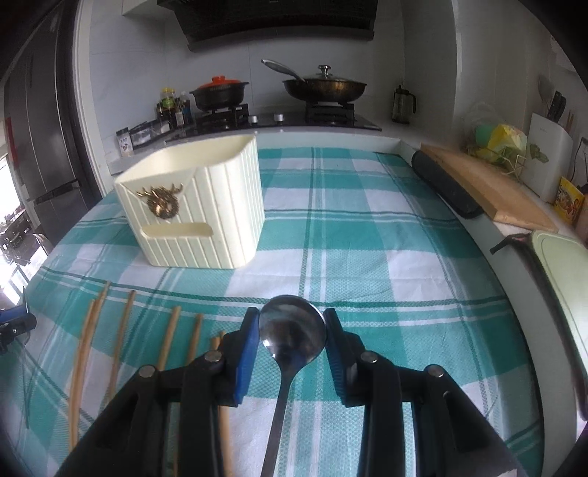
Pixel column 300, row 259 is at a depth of 26.4 cm.
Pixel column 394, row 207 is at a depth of 34.3 cm.
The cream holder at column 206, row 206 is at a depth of 19.9 cm.
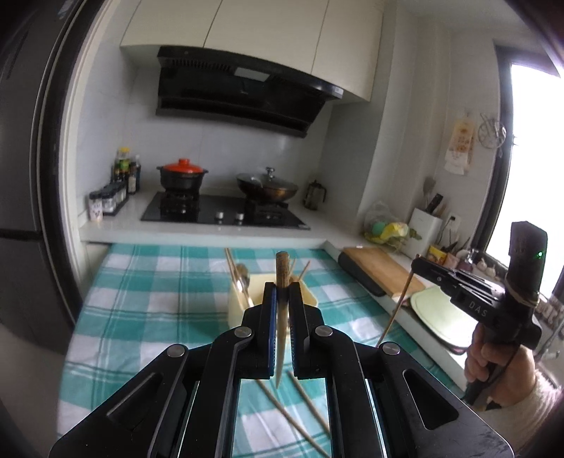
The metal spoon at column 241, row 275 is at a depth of 44.4 cm.
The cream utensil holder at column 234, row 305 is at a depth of 41.3 cm.
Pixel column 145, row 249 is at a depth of 64.6 cm.
